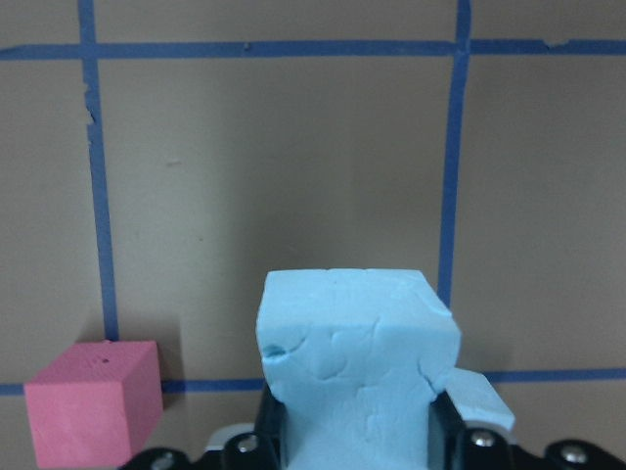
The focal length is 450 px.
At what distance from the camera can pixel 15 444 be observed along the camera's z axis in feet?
1.126

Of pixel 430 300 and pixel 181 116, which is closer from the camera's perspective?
pixel 430 300

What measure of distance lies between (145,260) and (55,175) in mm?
81

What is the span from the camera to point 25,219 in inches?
12.20

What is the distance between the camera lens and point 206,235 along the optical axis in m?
0.316

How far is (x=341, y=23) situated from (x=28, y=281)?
0.277m

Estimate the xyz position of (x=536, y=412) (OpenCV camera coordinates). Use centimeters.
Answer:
(17.0, 13.6, 34.9)

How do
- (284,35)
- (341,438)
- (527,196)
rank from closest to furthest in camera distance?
1. (341,438)
2. (284,35)
3. (527,196)

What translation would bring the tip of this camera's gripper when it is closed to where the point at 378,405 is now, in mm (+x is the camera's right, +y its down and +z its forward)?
(6, -6, -23)

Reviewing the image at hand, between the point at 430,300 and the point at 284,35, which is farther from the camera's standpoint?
the point at 284,35

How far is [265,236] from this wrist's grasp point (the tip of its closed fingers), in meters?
0.174

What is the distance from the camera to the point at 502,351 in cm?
33.9

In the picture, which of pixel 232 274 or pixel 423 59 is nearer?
pixel 423 59

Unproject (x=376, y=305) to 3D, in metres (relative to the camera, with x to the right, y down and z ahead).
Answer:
(0.019, 0.022, 0.143)

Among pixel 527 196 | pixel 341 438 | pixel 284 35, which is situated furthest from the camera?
pixel 527 196

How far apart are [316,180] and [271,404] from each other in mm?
196

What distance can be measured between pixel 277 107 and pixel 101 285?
0.175 meters

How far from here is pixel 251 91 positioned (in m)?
0.297

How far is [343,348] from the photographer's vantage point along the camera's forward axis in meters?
0.134

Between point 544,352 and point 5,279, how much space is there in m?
0.394

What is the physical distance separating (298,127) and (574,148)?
18.9 cm

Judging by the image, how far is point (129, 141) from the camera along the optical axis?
30.2 centimetres

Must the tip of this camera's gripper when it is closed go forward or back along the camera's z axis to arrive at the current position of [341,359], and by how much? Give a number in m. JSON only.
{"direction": "back", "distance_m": 0.025}

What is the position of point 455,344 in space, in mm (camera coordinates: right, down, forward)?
(41, 32, 133)

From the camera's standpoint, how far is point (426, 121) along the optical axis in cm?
30.4

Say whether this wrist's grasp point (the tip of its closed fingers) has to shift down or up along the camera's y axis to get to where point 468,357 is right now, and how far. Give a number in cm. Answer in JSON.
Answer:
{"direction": "down", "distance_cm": 3.3}

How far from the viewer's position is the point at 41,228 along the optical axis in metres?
0.312
